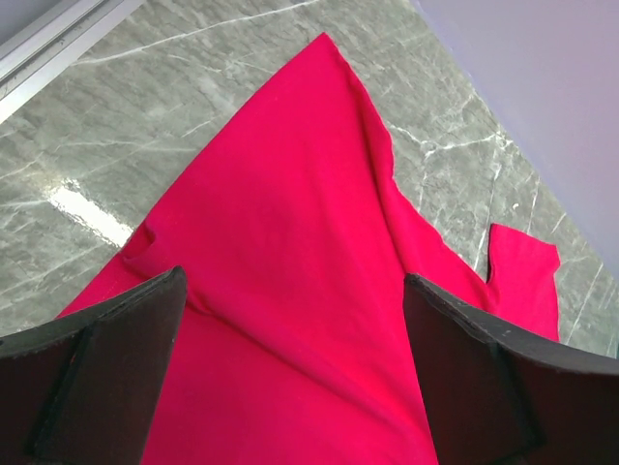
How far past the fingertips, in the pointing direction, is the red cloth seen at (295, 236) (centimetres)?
14.8
